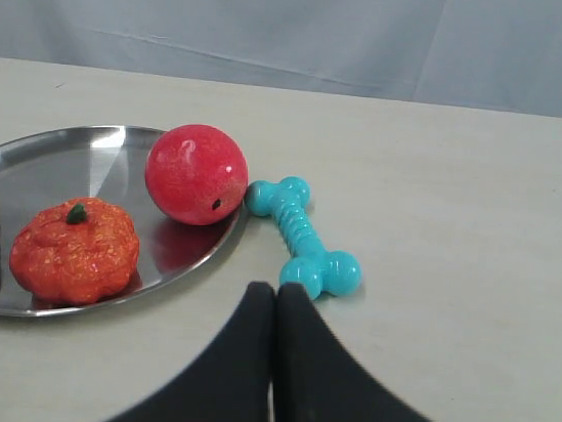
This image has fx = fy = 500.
[request] Quick one: depth of the spot at <525, 340>?
[reply] 352 mm
[request] Find the distance between the spot at <83, 322> and the spot at <223, 368>.
[reply] 291 mm
[request] Is the distance from the camera to the spot at <277, 47> greater than the distance to the spot at <542, 262>? Reply YES or NO.
[reply] YES
[request] Range to the spot at <223, 368>?
[reply] 78 mm
[request] Work out whether the spot at <447, 164> or the spot at <424, 343> is the more distant one.
[reply] the spot at <447, 164>
[request] Let me know the depth of the spot at <83, 322>.
[reply] 337 mm
